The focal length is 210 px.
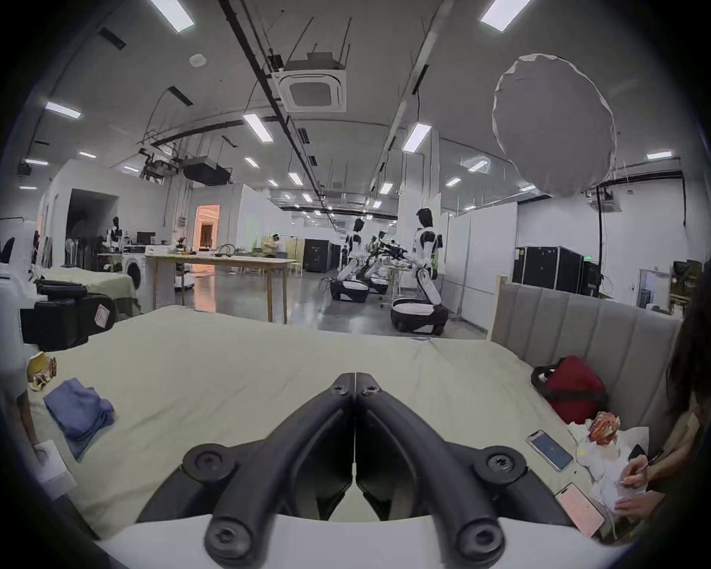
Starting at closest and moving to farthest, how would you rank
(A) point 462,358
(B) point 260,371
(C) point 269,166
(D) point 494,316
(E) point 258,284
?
(B) point 260,371 < (A) point 462,358 < (D) point 494,316 < (E) point 258,284 < (C) point 269,166

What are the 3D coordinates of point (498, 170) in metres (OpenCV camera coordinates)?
(5.474, -4.373, 6.148)

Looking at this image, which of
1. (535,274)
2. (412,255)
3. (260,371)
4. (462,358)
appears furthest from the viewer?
(535,274)

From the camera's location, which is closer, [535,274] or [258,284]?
[535,274]

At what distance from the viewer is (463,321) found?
3.200 meters

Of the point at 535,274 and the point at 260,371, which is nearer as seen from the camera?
the point at 260,371

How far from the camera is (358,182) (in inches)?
350.32

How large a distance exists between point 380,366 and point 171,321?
3.471 feet

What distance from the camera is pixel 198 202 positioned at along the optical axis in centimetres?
617.4

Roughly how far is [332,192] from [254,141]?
4042 millimetres

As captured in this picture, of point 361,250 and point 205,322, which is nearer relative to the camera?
point 205,322

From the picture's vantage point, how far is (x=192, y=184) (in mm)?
5986

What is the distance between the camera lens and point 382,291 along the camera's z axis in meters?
4.999

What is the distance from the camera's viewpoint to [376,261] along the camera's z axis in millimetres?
5089

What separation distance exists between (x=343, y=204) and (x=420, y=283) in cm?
753.6

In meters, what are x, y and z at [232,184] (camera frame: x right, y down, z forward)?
(-4.339, -3.518, 6.148)

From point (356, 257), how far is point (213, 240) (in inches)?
235.47

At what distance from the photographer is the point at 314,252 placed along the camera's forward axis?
8.238m

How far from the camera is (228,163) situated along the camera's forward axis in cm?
668.6

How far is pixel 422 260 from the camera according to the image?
7.869 ft

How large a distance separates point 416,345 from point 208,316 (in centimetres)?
112.9

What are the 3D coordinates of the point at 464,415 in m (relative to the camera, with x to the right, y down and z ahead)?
(0.293, 0.352, 0.450)

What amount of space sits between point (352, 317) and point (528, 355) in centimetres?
251.5
